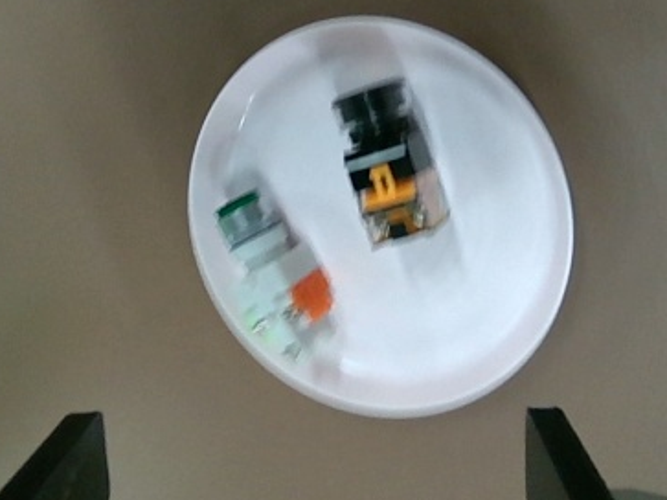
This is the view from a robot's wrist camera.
- Report the depth value at the plate.
A) 33.1 centimeters
B) 18.0 centimeters
- A) 33.1 centimeters
- Find the true width of the plate.
A) 27.3 centimeters
B) 18.2 centimeters
C) 12.1 centimeters
- B) 18.2 centimeters
